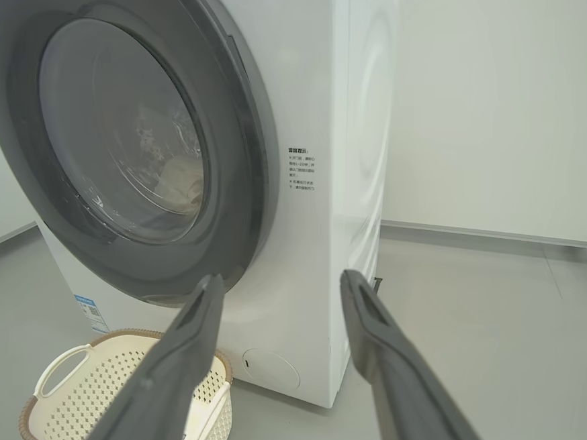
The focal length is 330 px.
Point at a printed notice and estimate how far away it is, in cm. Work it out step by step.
Location: (301, 161)
Opposite edges: (301, 147), (301, 190)
Span in the image = 190 - 147 = 43 px
True span ≈ 4.7 cm
Depth = focal length × true span / span in the image = 330 × 4.7 / 43 = 36.1 cm
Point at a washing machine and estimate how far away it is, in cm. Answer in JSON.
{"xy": [244, 204], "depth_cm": 36.8}
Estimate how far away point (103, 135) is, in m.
0.549
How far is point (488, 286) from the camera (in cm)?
87.3
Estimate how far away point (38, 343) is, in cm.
81.3
